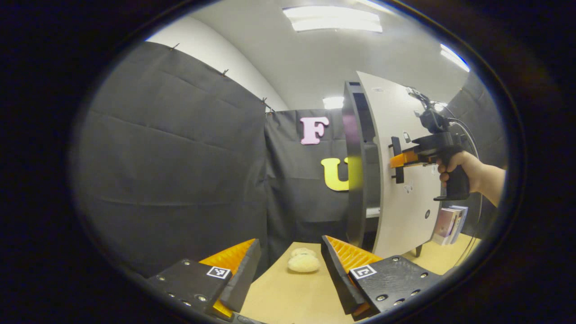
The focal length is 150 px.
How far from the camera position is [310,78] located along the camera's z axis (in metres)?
2.206

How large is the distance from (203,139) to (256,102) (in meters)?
0.769

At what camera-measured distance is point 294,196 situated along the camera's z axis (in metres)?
1.072

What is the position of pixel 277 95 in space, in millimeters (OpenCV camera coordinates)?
(-221, -1631, 2712)

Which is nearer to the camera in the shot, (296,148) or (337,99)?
(296,148)

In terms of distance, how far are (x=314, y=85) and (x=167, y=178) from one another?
9.512ft

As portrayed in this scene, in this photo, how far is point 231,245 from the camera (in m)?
0.723

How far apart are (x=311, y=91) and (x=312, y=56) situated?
1.031 m

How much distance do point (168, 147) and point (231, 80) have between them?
807 millimetres

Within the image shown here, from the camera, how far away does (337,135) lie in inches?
50.39

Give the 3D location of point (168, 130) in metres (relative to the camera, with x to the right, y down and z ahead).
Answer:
(-0.572, -0.178, 0.495)

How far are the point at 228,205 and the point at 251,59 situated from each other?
7.787ft

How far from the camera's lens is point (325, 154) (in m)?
1.205

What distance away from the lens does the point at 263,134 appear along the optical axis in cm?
129.6

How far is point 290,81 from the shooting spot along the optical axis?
235.3cm

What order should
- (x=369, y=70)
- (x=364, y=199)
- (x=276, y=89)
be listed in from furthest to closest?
(x=276, y=89) → (x=369, y=70) → (x=364, y=199)

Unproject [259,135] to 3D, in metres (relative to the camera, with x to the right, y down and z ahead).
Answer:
(-0.251, -0.282, 1.226)

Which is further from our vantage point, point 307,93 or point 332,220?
point 307,93

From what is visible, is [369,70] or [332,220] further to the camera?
[369,70]

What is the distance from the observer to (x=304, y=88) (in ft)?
8.470

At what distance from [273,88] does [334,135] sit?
2072 mm

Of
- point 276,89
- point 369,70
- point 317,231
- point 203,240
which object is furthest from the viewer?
point 276,89

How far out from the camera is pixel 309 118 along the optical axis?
1.392 metres
